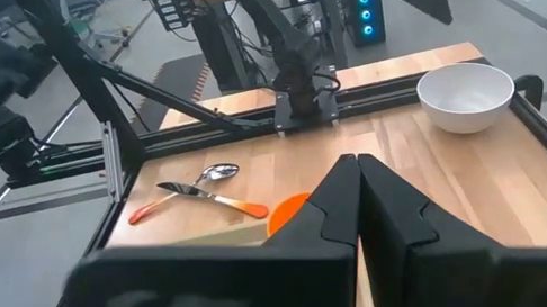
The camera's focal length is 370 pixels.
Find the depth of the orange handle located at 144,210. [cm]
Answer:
About 62.3 cm.
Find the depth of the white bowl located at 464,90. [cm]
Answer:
About 64.9 cm.
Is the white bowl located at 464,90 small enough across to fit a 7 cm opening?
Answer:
No.
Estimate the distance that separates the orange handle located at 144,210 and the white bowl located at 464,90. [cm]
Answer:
About 59.7 cm.
